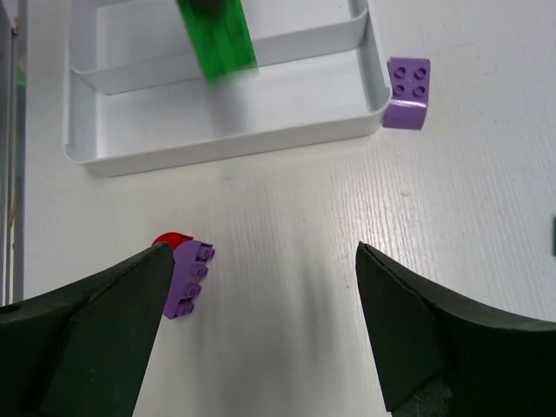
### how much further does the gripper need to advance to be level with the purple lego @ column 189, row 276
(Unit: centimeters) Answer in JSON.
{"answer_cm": 4.7}

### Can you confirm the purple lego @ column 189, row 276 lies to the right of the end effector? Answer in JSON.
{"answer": false}

